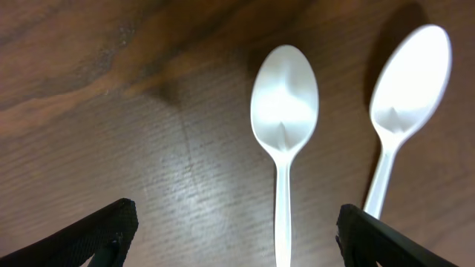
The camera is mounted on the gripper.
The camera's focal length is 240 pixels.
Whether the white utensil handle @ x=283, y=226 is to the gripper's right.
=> Yes.
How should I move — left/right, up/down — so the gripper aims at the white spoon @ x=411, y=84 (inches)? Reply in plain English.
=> For a straight-on approach to the white spoon @ x=411, y=84, shift the end effector 3.8 inches to the right and 1.6 inches up.
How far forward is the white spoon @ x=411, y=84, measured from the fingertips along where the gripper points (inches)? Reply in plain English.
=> In the pointing direction, the distance still to close between the jaws and the white spoon @ x=411, y=84 is 2.3 inches.
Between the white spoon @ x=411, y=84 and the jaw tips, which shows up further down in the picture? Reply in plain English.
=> The jaw tips are further down in the picture.
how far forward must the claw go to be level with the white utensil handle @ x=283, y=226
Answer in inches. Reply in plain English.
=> Along the tool axis, the white utensil handle @ x=283, y=226 sits beyond the tool tip by 2.2 inches.
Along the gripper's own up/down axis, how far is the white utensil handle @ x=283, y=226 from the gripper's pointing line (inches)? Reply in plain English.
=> The up/down move of the end effector in its own frame that lines it up with the white utensil handle @ x=283, y=226 is 2.4 inches down.
